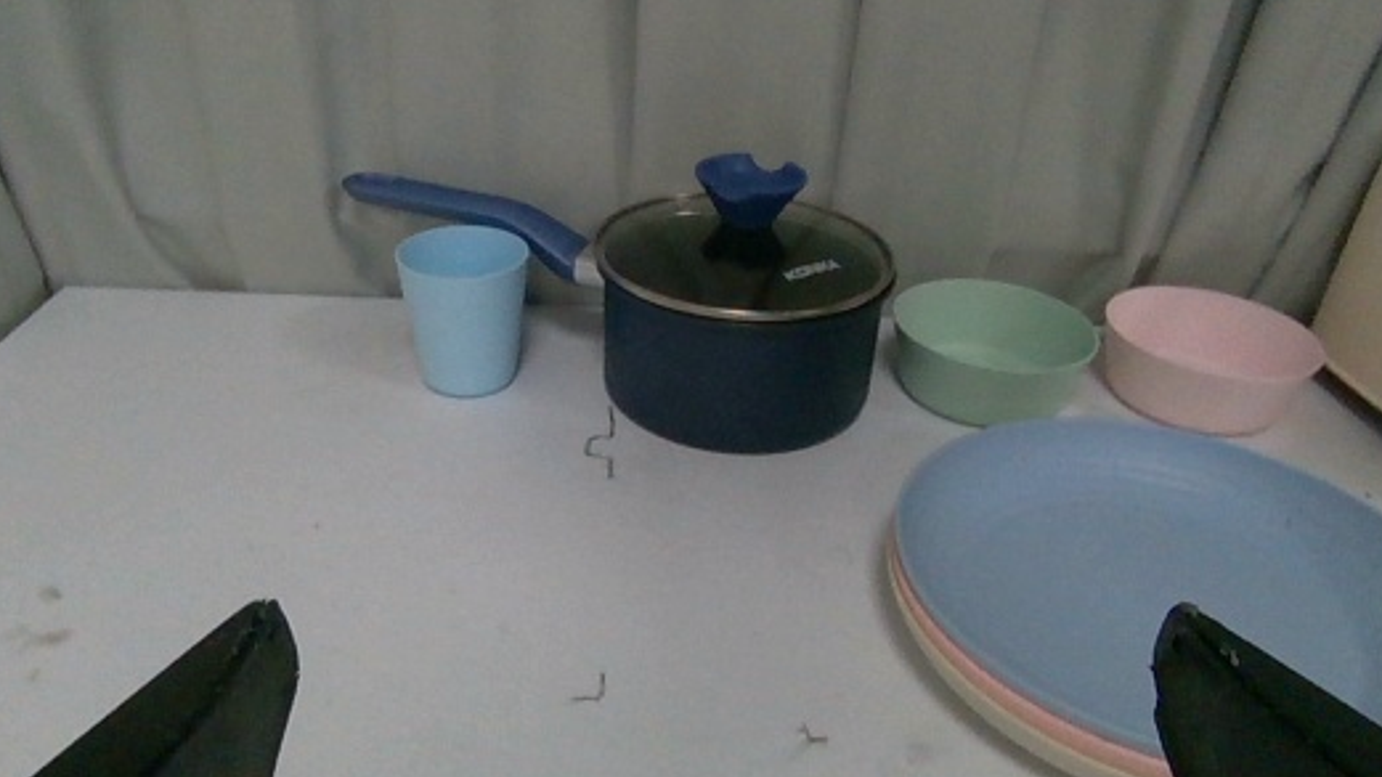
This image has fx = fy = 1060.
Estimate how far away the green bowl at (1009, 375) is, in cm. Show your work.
Actual size ≈ 11.5 cm
Opposite edges: (895, 351), (1096, 351)
Apparent size = 1096 − 895 = 201 px
Distance = focal length × actual size ÷ apparent size = 1060 × 11.5 ÷ 201 = 60.6 cm
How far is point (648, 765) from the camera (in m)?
0.402
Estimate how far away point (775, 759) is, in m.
0.405
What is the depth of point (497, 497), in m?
0.549
